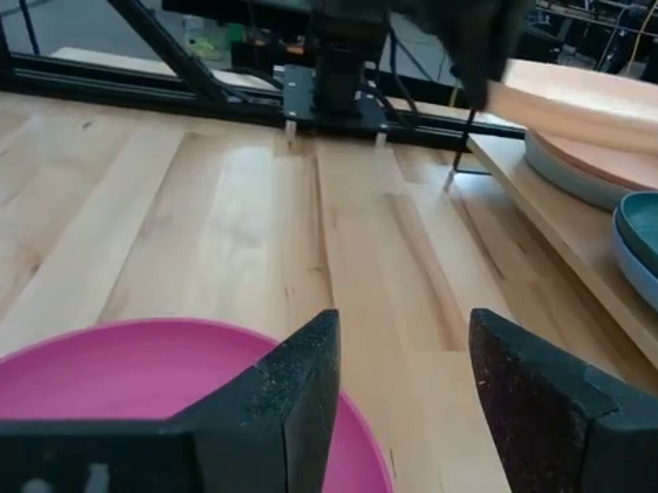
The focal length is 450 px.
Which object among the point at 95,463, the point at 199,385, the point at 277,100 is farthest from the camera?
the point at 277,100

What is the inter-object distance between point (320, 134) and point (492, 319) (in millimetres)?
452

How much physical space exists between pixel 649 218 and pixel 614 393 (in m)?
0.33

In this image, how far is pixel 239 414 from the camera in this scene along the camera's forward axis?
61 millimetres

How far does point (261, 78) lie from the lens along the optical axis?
0.62m

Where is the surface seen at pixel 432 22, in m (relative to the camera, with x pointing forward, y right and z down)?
(0.256, 0.061, -0.132)

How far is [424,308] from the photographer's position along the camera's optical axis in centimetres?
30.5

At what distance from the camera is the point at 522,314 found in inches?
12.35

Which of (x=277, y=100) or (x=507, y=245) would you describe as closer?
(x=507, y=245)

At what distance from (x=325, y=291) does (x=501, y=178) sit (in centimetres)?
21.7

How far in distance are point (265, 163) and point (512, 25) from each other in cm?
26.0

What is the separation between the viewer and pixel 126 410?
21.4 cm

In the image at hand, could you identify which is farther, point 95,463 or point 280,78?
point 280,78

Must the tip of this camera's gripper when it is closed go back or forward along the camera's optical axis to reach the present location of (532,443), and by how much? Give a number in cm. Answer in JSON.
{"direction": "back", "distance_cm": 3.6}

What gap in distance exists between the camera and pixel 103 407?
21.3 centimetres

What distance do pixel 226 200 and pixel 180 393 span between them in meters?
0.19

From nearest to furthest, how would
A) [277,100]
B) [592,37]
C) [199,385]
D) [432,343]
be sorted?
[199,385] → [432,343] → [277,100] → [592,37]

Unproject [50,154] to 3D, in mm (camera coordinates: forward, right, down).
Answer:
(396, -234, -78)

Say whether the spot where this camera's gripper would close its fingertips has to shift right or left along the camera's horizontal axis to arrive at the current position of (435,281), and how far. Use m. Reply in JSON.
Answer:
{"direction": "right", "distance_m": 0.060}

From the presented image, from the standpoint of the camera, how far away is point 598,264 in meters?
0.30

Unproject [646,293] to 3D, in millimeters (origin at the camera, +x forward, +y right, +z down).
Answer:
(249, 191, 28)

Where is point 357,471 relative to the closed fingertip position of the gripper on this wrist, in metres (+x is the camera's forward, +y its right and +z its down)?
(0.087, -0.008, 0.080)

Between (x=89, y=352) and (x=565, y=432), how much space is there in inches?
8.99

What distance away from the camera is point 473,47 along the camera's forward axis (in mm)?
256

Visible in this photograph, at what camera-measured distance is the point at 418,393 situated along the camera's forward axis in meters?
0.25

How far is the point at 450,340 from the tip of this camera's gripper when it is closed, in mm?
191
